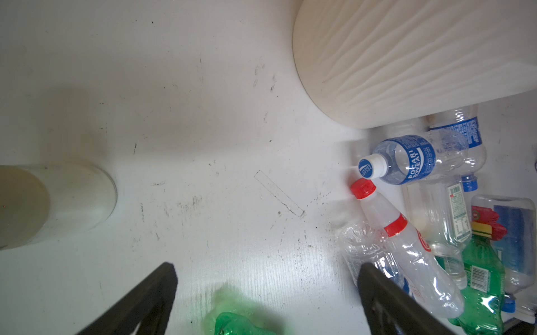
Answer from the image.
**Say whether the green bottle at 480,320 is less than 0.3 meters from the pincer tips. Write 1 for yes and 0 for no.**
0

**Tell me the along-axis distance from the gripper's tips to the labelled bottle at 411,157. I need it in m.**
0.156 meters

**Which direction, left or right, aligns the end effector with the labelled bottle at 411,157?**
right

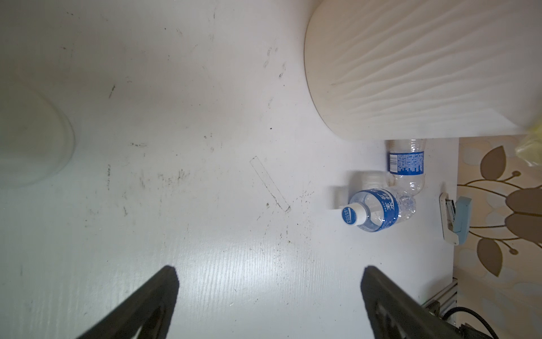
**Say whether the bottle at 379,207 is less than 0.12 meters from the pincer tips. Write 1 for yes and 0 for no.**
0

